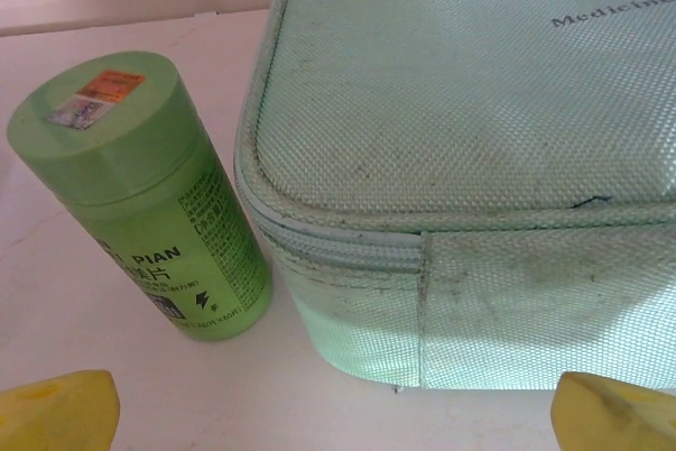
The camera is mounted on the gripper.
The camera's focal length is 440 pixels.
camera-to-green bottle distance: 12.3 centimetres
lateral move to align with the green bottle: Left: 5.5 centimetres
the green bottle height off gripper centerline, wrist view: Up: 2.8 centimetres
